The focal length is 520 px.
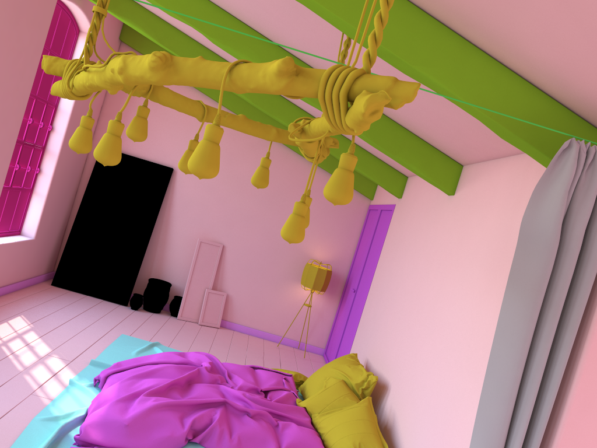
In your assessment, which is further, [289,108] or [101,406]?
[289,108]

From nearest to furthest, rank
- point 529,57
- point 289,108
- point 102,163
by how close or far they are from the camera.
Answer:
point 102,163, point 529,57, point 289,108

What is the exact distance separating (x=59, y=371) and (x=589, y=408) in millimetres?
4409

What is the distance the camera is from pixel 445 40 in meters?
2.62

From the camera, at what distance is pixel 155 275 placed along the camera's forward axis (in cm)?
822

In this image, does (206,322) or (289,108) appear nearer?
(289,108)

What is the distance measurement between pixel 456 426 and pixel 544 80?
2190 mm

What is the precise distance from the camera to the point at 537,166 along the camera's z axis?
3.35 meters

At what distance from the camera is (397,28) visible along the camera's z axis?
8.54 ft

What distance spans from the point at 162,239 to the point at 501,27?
6685 millimetres

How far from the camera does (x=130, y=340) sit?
20.8ft

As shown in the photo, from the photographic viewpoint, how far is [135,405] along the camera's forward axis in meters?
3.88

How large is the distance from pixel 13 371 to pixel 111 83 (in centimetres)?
364

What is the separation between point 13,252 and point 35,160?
126 cm

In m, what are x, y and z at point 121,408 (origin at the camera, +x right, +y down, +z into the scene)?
(-1.33, 1.34, 3.89)

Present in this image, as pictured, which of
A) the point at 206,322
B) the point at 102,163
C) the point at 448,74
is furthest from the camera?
the point at 206,322

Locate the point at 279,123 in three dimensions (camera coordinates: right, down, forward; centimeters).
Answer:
(-30, -166, 810)

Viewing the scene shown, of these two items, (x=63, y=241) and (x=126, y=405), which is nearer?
(x=126, y=405)

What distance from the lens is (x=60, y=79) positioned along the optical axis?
272 inches

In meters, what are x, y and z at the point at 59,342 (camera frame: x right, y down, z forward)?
(-2.58, 1.21, 5.60)

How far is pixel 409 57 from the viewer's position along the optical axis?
261 cm

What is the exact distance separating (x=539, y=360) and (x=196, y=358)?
3.50 meters

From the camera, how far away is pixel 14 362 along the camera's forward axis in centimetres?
477
